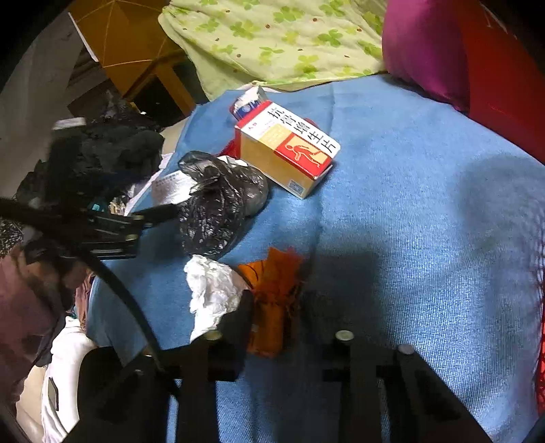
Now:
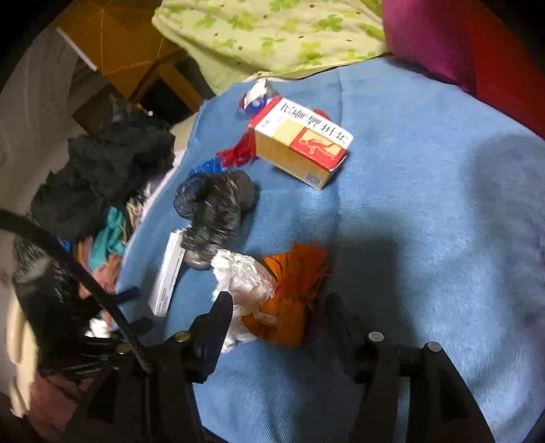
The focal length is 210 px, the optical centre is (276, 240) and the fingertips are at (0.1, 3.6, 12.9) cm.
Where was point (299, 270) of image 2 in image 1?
[275, 275]
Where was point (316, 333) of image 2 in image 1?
[295, 339]
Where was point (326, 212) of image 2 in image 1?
[307, 222]
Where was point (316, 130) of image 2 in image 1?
[303, 137]
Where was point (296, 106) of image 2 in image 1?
[285, 112]
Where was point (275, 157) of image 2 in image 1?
[259, 162]
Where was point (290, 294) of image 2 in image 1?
[267, 299]
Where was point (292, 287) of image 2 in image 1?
[269, 292]
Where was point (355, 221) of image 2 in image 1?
[337, 233]
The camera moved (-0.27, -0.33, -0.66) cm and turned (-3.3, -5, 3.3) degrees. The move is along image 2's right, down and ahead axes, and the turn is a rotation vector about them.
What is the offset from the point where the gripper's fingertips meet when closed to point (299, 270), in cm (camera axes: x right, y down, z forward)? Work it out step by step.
Match in image 1: (275, 275)
Lens distortion: small
Without the rotation = (275, 275) rotated by (3.3, 5, -3.3) degrees = (295, 262)
Disparity in y = 262 − 270 = -8 px, too small to triangulate
Depth ≈ 13.0 cm
Right of the camera = (x − centre x) × depth / focal length = (299 − 276) × 13.0 / 210 = 1.4 cm
Down from the camera = (y − centre y) × depth / focal length = (270 − 240) × 13.0 / 210 = 1.9 cm
From the fingertips = (right, down, depth) − fingertips = (1.4, 1.9, 13.0) − (0.1, 3.6, 12.9) = (1.3, -1.7, 0.1) cm
Would the fingertips close on that exact spot? maybe
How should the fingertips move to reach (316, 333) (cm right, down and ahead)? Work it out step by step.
Match in image 1: (295, 339)
Lens distortion: small
Without the rotation = (295, 339) rotated by (3.3, 5, -3.3) degrees = (318, 324)
Disparity in y = 324 − 333 = -9 px, too small to triangulate
Depth ≈ 12.6 cm
Right of the camera ≈ 2.6 cm
Down from the camera ≈ 6.1 cm
From the fingertips = (right, down, depth) − fingertips = (2.6, 6.1, 12.6) − (0.1, 3.6, 12.9) = (2.5, 2.5, -0.3) cm
Would the fingertips close on that exact spot? no
